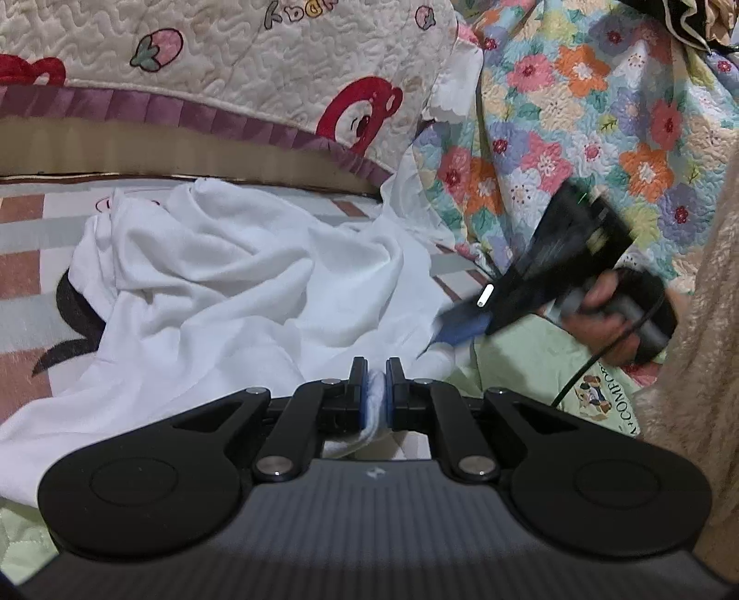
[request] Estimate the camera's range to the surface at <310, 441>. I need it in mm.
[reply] It's roughly 70 mm from the lens.
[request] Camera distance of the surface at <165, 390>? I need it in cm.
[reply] It's about 19 cm away.
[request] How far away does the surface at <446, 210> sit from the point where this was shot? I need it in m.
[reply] About 0.83 m.
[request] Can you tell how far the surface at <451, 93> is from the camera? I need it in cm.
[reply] 68 cm from the camera.
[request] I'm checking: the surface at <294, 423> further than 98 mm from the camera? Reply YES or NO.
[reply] NO.
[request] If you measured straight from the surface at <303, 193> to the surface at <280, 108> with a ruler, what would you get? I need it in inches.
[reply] Estimated: 7 in.
